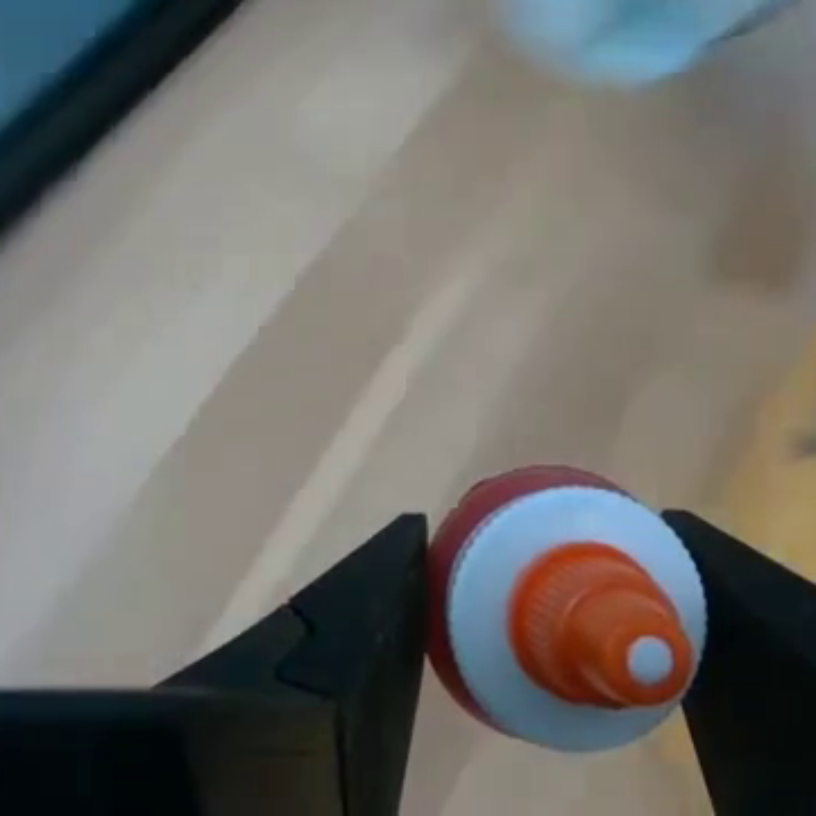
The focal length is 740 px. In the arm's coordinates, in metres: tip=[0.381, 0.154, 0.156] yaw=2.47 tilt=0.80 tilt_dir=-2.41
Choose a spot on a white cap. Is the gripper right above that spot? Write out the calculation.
White cap: pixel (481, 647)
Going straight down, the gripper lands at: (550, 542)
Offset right in the picture: about -0.014 m
Offset up in the picture: about -0.019 m
Picture right, in the arm's axes = (cos(yaw), sin(yaw)) = (cos(2.47), sin(2.47)) = (-0.783, 0.622)
Picture up, in the arm's axes = (-sin(yaw), cos(yaw)) = (-0.622, -0.783)
Move = offset right * picture right + offset up * picture up = -0.014 * (-0.783, 0.622) + (-0.019) * (-0.622, -0.783) = (0.023, 0.006) m
New position = tip + move = (0.381, 0.154) + (0.023, 0.006) = (0.404, 0.160) m
Length of the move = sqrt(0.023^2 + 0.006^2) = 0.024 m
Lined up (within 0.02 m)? 0.024 >= 0.02, so no
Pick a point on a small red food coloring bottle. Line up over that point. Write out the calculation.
Small red food coloring bottle: pixel (567, 610)
Going straight down, the gripper lands at: (550, 542)
Offset right in the picture: about -0.008 m, ignoring height (the point only appears right of the landing spot because of the viewpoint)
Offset up in the picture: about -0.017 m
Picture right, in the arm's axes = (cos(yaw), sin(yaw)) = (cos(2.47), sin(2.47)) = (-0.783, 0.622)
Picture up, in the arm's axes = (-sin(yaw), cos(yaw)) = (-0.622, -0.783)
Move = offset right * picture right + offset up * picture up = -0.008 * (-0.783, 0.622) + (-0.017) * (-0.622, -0.783) = (0.017, 0.008) m
New position = tip + move = (0.381, 0.154) + (0.017, 0.008) = (0.398, 0.162) m
Length of the move = sqrt(0.017^2 + 0.008^2) = 0.019 m
Lined up before the move (within 0.02 m)? 0.019 < 0.02, so yes
